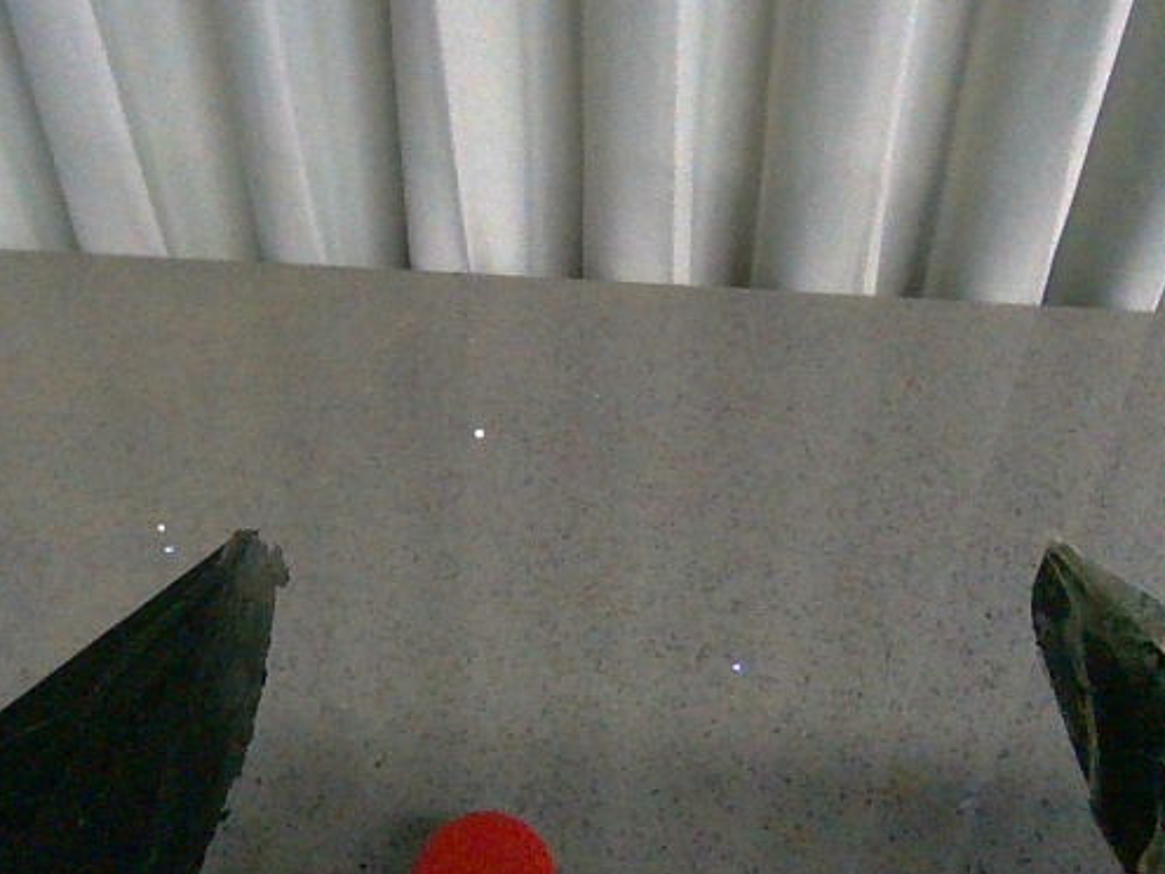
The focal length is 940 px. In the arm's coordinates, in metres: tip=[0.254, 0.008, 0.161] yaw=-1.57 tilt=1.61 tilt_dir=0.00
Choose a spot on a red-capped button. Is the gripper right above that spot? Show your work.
Red-capped button: pixel (485, 868)
Spot straight below the gripper: below the image
Error right in the image: about -0.025 m
Error up in the image: about 0.074 m
Image right, in the arm's axes = (cos(yaw), sin(yaw)) = (cos(-1.57), sin(-1.57)) = (0.001, -1.000)
Image up, in the arm's axes = (-sin(yaw), cos(yaw)) = (1.000, 0.001)
Move = error right * image right + error up * image up = -0.025 * (0.001, -1.000) + 0.074 * (1.000, 0.001) = (0.074, 0.025) m
Goal = tip + move = (0.254, 0.008) + (0.074, 0.025) = (0.328, 0.033) m
Distance to move = sqrt(0.074^2 + 0.025^2) = 0.078 m
Lined up (within 0.02 m)? 0.078 >= 0.02, so no
